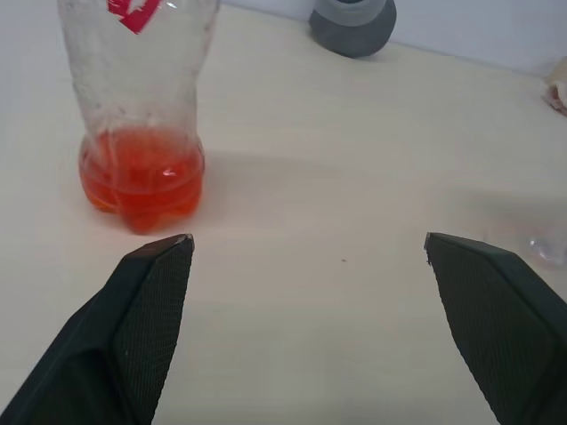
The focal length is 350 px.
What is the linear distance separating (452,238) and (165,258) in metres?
0.07

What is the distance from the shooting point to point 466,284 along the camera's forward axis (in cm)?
8.2

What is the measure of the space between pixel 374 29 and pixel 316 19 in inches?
3.59

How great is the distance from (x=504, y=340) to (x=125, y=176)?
0.528 ft

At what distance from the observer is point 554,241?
0.25 meters

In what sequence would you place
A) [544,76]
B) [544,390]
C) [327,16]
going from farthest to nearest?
1. [544,76]
2. [327,16]
3. [544,390]

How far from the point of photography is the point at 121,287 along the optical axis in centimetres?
6.7

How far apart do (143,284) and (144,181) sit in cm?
11.2

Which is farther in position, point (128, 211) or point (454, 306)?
point (128, 211)

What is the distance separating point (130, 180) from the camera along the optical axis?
0.550 feet

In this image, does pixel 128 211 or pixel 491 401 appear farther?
pixel 128 211

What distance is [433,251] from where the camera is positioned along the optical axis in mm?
99

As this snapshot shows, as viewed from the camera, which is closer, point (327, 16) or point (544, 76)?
point (327, 16)

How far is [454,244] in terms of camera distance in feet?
0.29

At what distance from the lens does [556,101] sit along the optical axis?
0.54 metres

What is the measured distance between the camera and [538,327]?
2.39 inches

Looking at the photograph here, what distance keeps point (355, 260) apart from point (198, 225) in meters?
0.09

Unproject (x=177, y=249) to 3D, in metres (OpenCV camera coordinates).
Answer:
(-0.027, 0.009, 0.090)

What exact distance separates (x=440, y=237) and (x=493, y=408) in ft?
0.14

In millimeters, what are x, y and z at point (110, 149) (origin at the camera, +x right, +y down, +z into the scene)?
(-84, -30, 169)

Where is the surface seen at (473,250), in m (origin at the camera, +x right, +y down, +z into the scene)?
(0.044, 0.009, 0.081)

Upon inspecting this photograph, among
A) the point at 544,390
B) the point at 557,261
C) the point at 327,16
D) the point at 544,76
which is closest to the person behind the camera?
the point at 544,390

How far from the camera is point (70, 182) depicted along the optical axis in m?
0.19
